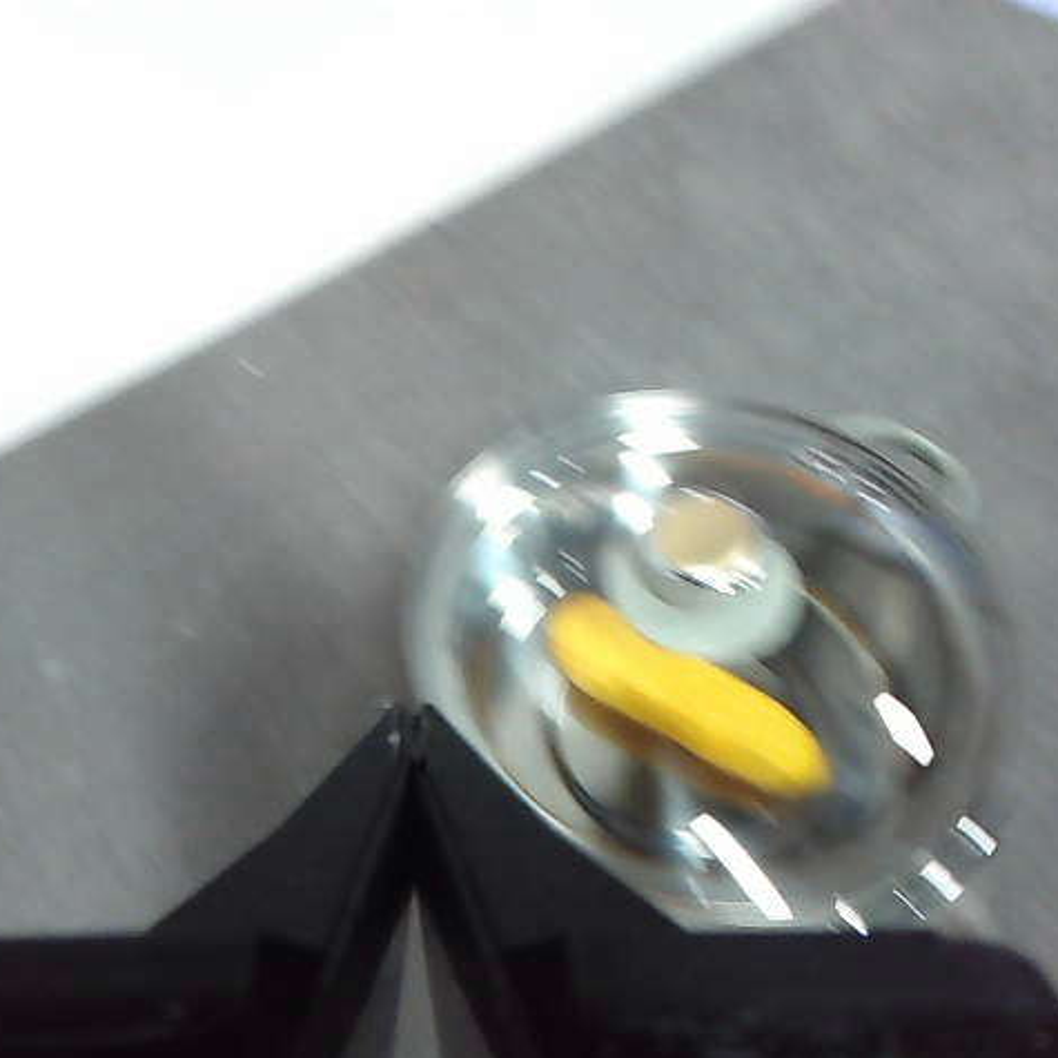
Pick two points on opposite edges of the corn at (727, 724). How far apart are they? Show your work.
Real span ≈ 14.5 cm
Opposite edges: (549, 622), (829, 783)
Span in pixels = sqrt((829 - 549)^2 + (783 - 622)^2) = 323 px
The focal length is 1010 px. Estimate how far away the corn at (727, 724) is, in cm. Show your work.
Distance = focal length * real span / span in pixels = 1010 * 14.5 / 323 = 45.3 cm
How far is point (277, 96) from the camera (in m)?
0.69
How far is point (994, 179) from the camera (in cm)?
75.7
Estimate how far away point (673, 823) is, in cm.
47.4
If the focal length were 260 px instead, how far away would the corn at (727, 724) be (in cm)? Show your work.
Distance = focal length * real span / span in pixels = 260 * 14.5 / 323 = 11.7 cm
